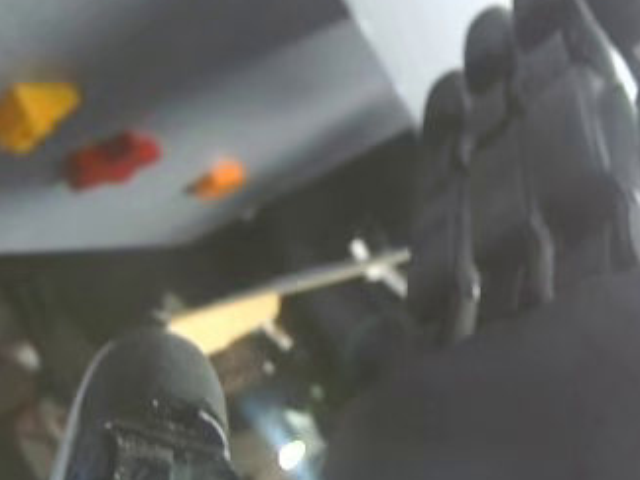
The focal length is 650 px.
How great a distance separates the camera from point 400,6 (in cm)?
25.2

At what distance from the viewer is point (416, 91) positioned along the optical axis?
0.251 m

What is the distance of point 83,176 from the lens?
1.558 ft

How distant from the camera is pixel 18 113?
0.352 m
